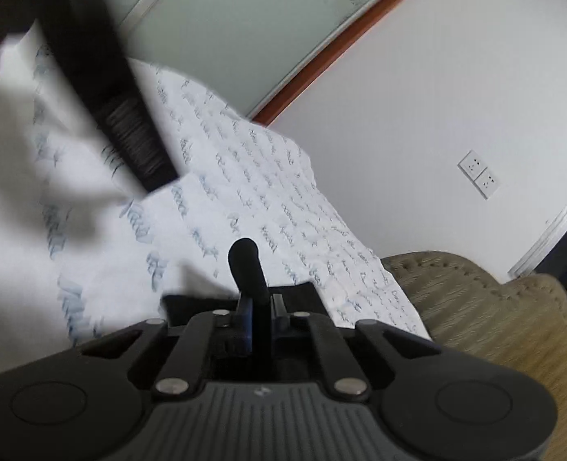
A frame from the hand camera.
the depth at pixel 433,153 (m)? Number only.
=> 1.034
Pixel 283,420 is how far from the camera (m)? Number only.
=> 0.048
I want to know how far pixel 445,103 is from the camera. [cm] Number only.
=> 100.8
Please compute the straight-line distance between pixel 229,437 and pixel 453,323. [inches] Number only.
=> 45.1
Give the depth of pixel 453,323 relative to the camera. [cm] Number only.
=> 94.7
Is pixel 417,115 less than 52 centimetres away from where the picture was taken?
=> no
